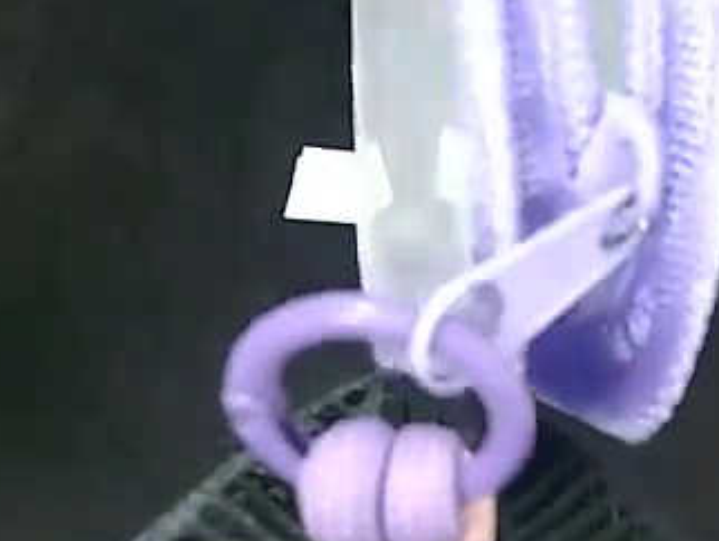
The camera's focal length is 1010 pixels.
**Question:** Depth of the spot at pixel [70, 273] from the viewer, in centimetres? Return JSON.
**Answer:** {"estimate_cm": 28.3}

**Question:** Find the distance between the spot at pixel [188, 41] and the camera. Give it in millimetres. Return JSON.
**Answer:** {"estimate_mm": 287}

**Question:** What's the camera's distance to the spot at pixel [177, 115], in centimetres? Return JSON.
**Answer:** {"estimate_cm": 28.6}

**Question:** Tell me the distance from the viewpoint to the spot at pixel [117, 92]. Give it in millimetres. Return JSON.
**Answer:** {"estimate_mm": 285}

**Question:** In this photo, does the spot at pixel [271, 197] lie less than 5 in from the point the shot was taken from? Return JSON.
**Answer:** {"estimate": false}

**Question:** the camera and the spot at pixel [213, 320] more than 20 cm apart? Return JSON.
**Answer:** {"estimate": true}

